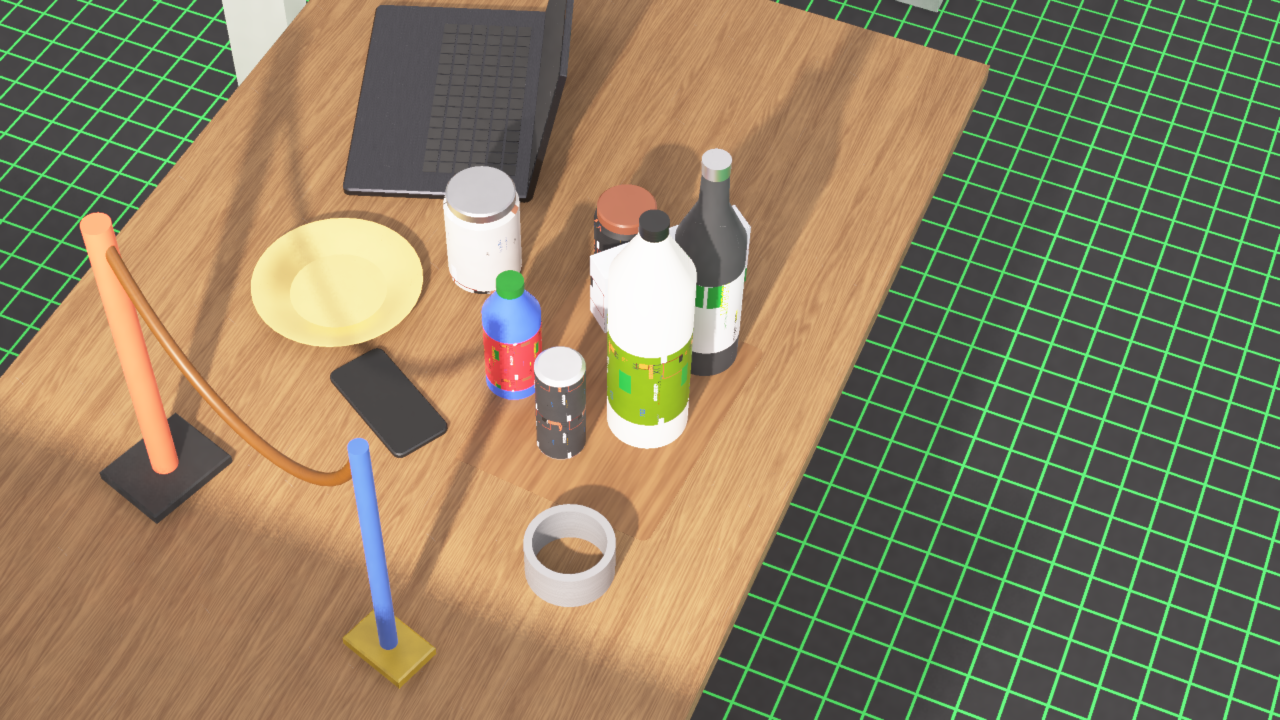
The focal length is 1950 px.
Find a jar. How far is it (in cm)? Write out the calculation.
Position in the image: (482, 228)
Opposite edges: (446, 232), (519, 227)
Size in the image = √((519 - 446)² + (232 - 227)²) = 73 px
Physical size ≈ 8.1 cm
Distance from the camera = focal length × physical size / size in the image = 1950 × 8.1 / 73 = 216.4 cm
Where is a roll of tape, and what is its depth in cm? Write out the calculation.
Position in the image: (565, 527)
Opposite edges: (569, 504), (569, 606)
Size in the image = 606 - 504 = 102 px
Physical size ≈ 10.4 cm
Distance from the camera = focal length × physical size / size in the image = 1950 × 10.4 / 102 = 198.8 cm
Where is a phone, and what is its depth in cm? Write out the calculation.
Position in the image: (388, 403)
Opposite edges: (365, 422), (411, 382)
Size in the image = √((411 - 365)² + (422 - 382)²) = 61 px
Physical size ≈ 6.8 cm
Distance from the camera = focal length × physical size / size in the image = 1950 × 6.8 / 61 = 217.4 cm
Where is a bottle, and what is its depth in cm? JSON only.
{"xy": [715, 266], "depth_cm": 201.4}
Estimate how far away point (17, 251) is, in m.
3.245
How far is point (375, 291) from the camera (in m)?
2.219
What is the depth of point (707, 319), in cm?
208.0
